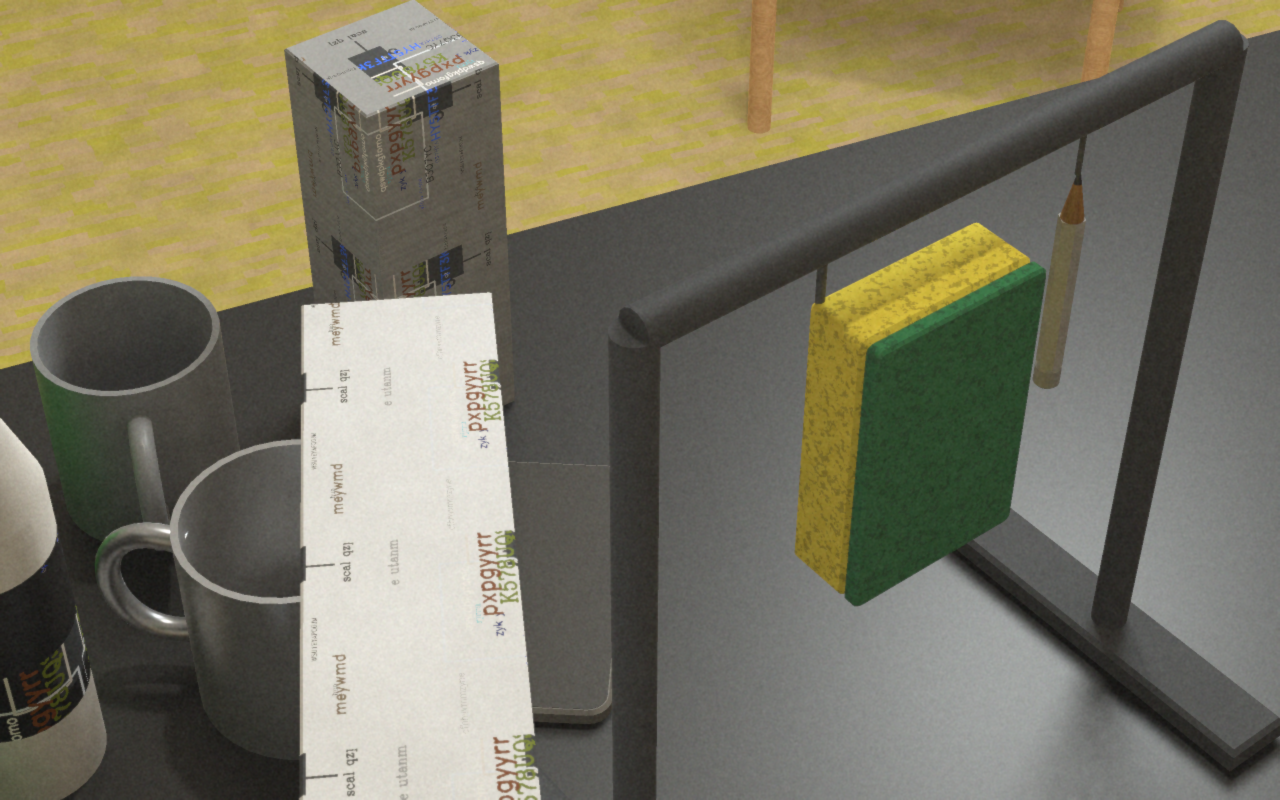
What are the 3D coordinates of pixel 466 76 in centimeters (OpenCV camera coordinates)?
(-7.0, -13.1, 90.5)

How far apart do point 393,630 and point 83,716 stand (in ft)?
1.147

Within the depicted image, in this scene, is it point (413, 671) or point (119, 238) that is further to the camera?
point (119, 238)

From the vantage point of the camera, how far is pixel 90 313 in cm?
96.4

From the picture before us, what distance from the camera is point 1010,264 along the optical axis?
0.683 meters

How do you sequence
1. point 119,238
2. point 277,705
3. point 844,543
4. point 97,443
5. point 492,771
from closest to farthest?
point 492,771 → point 844,543 → point 277,705 → point 97,443 → point 119,238

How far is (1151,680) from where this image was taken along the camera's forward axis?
0.890 metres

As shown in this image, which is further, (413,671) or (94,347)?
(94,347)

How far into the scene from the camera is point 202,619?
0.840 meters

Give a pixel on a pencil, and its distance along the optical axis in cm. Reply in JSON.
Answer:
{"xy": [1060, 289], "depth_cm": 74.8}

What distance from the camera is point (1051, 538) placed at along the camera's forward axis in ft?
3.173

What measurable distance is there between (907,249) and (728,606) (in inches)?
10.35

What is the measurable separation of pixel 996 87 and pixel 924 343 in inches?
84.17

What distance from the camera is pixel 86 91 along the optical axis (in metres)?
2.730

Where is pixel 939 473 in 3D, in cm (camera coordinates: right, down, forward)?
(9.5, 2.3, 70.8)

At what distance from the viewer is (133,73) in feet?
9.055

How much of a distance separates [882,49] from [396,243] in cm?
195.1

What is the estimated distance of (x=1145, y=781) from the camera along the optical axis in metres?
0.867

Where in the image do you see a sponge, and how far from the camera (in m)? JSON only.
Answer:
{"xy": [915, 410], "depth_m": 0.679}
